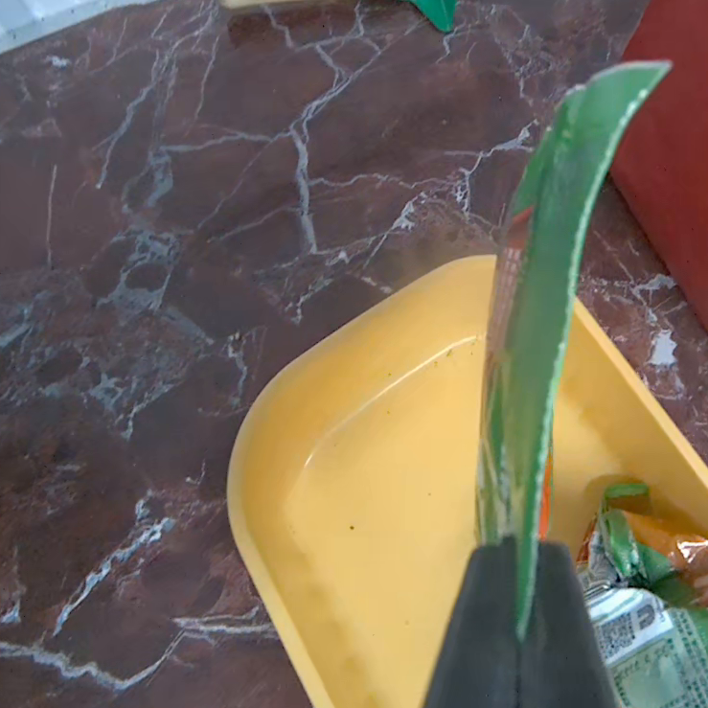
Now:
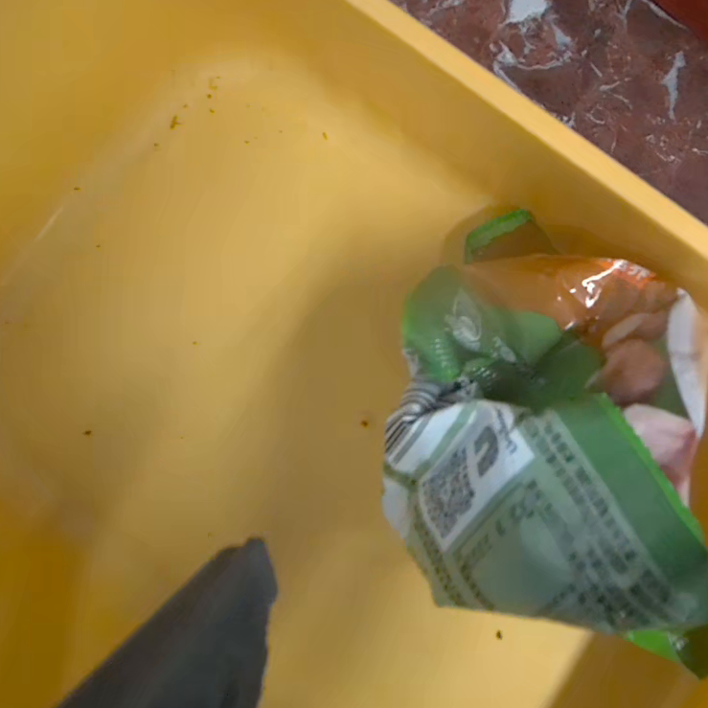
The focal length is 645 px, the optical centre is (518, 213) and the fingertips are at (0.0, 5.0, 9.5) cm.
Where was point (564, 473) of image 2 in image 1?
[686, 640]
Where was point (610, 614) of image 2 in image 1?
out of view
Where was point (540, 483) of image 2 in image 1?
[674, 641]
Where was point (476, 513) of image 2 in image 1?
[633, 648]
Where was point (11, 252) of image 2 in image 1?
[349, 400]
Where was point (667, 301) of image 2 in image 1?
out of view
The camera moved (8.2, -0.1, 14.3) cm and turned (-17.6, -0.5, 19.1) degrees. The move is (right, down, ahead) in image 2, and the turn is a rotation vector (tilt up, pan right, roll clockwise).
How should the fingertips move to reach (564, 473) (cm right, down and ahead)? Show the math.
In image 1: (686, 640)
Lens distortion: small
Corrected for the turn = (686, 640) rotated by (17.6, 0.5, -19.1) degrees = (756, 334)
Shift in x = 756 - 564 = 192 px
Pixels from centre = 756 - 518 = 238 px
Depth = (focal length × move right - pixels from centre × move ahead) / shift = (645 × 8.2 - 238 × 14.3) / 192 = (5289 - 3403.4) / 192 = 1885.6 / 192 = 9.8 cm
Right of the camera ≈ 0.7 cm
Down from the camera ≈ 3.7 cm
Offset = (right, down, depth) - fingertips = (0.7, 3.7, 9.8) - (0.0, 5.0, 9.5) = (0.7, -1.3, 0.3) cm
Between the fingers? maybe
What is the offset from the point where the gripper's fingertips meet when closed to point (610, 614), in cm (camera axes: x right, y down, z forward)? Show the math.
In image 1: out of view, so can't triangulate
Depth by eye ≈ 9.9 cm
Right of the camera ≈ 1.4 cm
Down from the camera ≈ 5.8 cm
Offset = (right, down, depth) - fingertips = (1.4, 5.8, 9.9) - (0.0, 5.0, 9.5) = (1.4, 0.8, 0.4) cm
Between the fingers? yes
